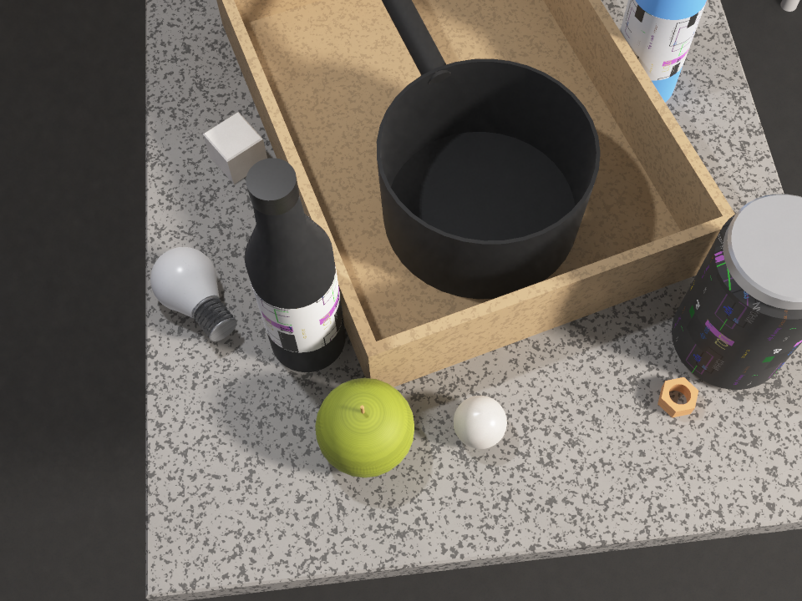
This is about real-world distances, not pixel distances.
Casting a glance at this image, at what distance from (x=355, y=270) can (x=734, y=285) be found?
305mm

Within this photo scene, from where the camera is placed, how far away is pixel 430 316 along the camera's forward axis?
2.655ft

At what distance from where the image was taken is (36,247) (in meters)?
1.60

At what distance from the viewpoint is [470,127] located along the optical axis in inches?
34.53

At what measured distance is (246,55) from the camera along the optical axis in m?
0.84

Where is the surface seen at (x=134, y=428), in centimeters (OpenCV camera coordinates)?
(-38.7, 18.6, 146.5)

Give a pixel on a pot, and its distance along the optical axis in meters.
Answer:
(481, 169), 0.866 meters

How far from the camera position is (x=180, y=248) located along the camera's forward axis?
2.601 feet

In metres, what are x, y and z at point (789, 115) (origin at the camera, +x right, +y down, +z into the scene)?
(0.652, -0.311, 1.695)

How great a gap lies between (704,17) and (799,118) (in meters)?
0.84

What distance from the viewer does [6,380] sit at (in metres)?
1.50

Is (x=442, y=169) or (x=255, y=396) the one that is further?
(x=442, y=169)

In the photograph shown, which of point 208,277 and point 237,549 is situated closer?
point 237,549

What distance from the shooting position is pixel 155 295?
0.79 m

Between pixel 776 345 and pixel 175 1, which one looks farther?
pixel 175 1

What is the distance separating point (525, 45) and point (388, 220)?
249 millimetres

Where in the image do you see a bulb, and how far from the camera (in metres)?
(192, 290), 0.777 metres

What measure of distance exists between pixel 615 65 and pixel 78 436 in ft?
3.19

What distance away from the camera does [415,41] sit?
2.651 ft
